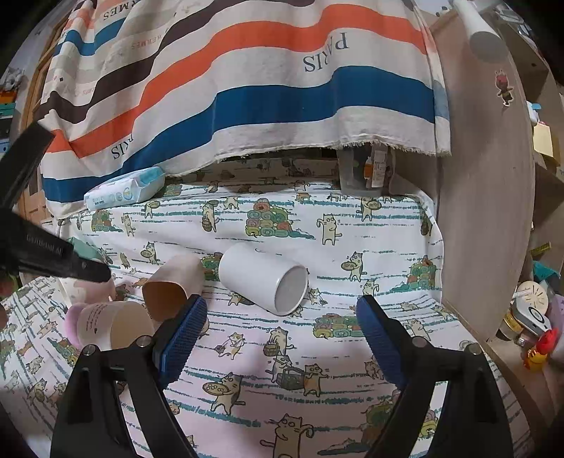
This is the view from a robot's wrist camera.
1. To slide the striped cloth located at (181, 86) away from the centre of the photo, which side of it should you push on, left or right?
right
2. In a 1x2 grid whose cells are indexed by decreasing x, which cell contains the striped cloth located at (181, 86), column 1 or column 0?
column 1
